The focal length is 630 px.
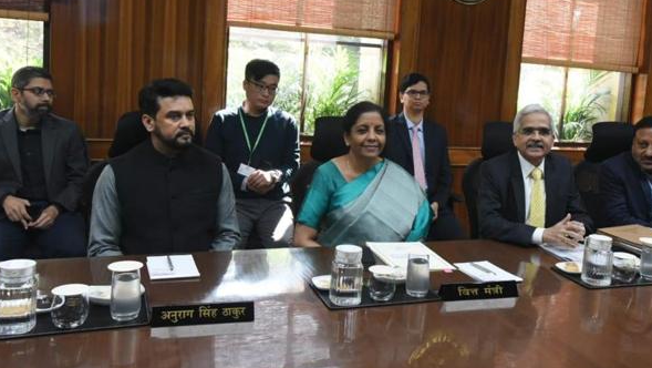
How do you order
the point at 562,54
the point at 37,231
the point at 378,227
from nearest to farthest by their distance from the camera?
the point at 378,227, the point at 37,231, the point at 562,54

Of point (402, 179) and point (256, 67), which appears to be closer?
point (402, 179)

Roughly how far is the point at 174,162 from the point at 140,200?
0.64ft

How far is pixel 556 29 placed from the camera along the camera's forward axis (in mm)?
4909

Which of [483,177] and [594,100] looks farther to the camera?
[594,100]

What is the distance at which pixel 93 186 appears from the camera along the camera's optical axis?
245 centimetres

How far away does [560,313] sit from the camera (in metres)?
1.65

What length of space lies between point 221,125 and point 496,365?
2508 mm

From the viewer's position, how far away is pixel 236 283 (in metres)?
1.75

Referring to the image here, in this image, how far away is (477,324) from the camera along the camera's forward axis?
1.54 m

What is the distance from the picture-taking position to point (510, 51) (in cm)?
472

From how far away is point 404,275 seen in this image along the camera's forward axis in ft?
5.94

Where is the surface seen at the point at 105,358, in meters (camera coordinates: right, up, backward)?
(-0.44, -0.35, -1.25)

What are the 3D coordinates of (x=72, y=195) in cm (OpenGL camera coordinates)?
(-131, -6, -324)

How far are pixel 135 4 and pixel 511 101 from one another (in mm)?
2795

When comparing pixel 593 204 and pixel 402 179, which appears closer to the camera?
pixel 402 179

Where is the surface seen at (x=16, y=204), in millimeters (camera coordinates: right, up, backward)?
(-1501, -99, -3034)

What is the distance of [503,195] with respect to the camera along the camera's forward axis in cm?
270

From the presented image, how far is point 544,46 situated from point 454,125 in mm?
1002

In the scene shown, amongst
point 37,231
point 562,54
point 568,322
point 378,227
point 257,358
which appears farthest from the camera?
point 562,54

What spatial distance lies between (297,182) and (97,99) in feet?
5.17

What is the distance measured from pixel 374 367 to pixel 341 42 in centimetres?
340

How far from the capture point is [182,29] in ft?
12.7
